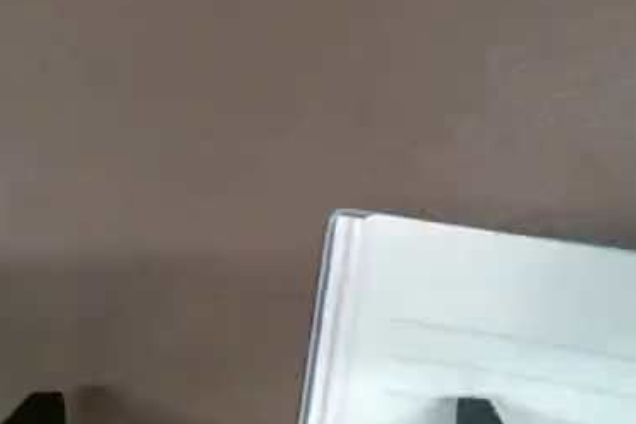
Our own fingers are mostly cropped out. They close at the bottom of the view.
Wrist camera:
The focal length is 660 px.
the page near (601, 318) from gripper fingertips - 8 cm
